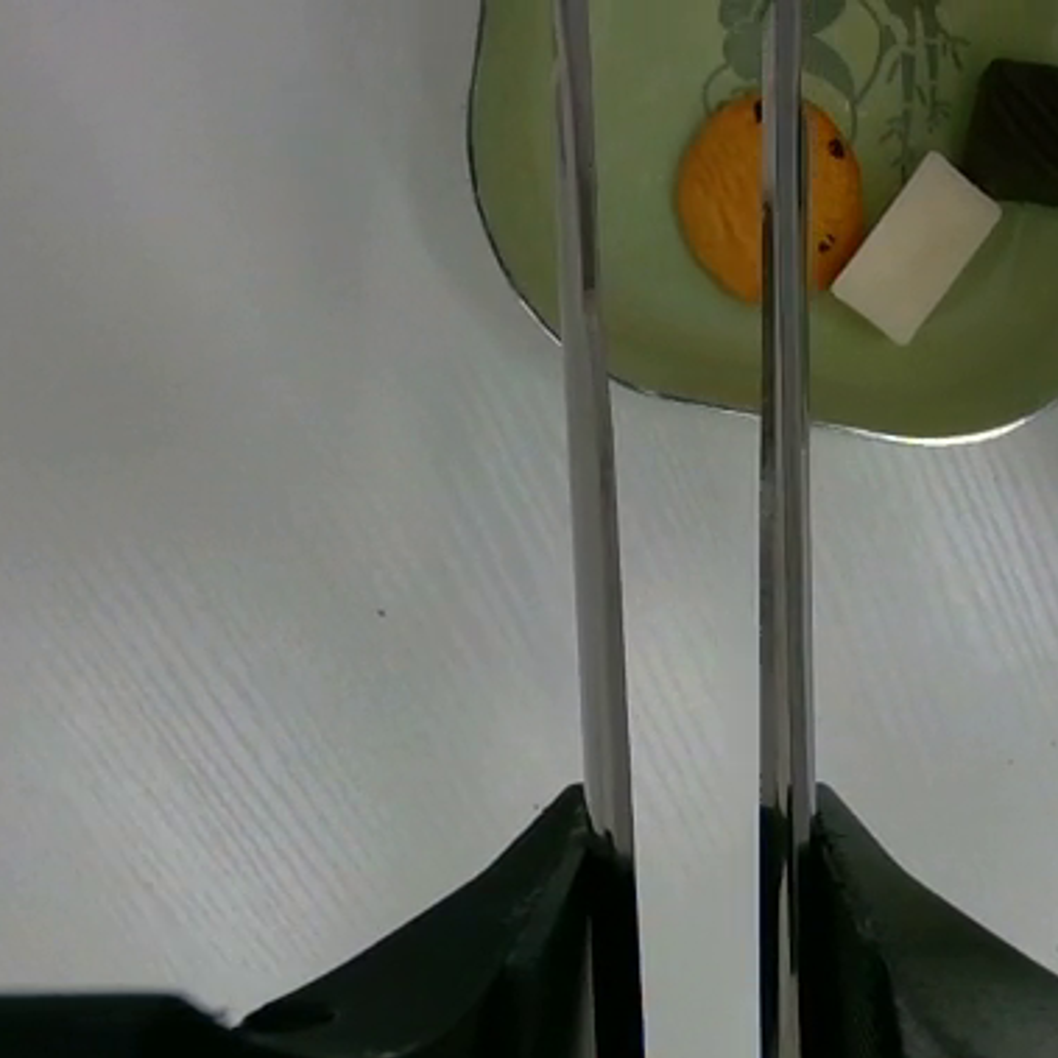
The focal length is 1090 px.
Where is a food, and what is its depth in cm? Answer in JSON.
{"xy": [936, 224], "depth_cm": 23.5}
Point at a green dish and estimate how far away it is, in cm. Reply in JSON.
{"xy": [1048, 294], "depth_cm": 24.1}
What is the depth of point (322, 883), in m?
0.278
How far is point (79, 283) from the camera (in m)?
0.233
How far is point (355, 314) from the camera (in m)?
0.242
